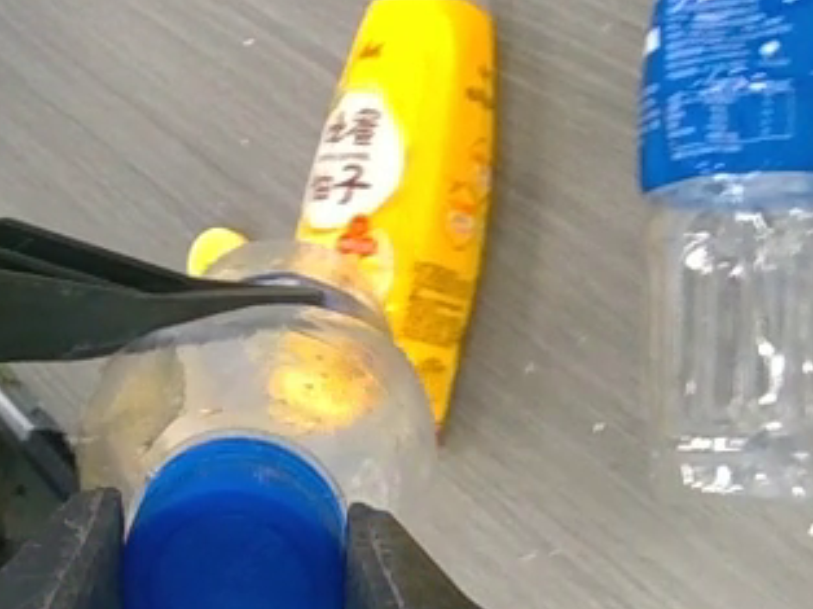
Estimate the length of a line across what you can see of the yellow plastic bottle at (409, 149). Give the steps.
Real size ≈ 6.4 cm
Opposite edges: (322, 132), (489, 166)
Apparent size = √((489 - 322)² + (166 - 132)²) = 170 px
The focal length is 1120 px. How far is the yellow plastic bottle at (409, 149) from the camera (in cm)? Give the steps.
Distance = focal length × real size / apparent size = 1120 × 6.4 / 170 = 42.2 cm
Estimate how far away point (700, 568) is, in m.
0.39
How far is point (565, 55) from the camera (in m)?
0.42
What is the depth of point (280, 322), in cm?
21.0
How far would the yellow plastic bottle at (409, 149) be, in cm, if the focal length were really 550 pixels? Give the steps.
Distance = focal length × real size / apparent size = 550 × 6.4 / 170 = 20.7 cm
